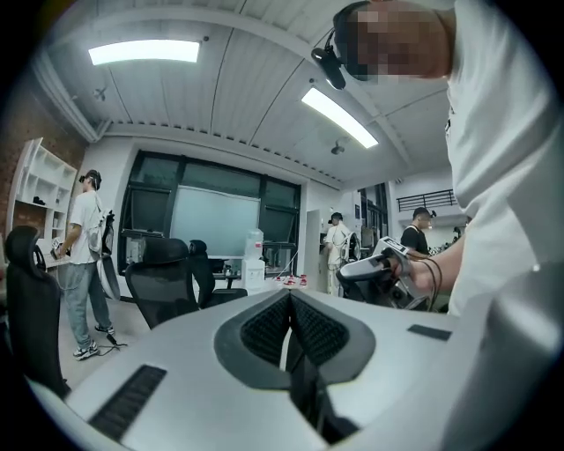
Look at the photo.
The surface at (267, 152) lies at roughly 8.2 feet from the camera.
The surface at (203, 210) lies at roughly 7.4 feet from the camera.
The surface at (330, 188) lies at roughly 11.5 feet from the camera.
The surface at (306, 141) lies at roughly 7.0 feet from the camera.
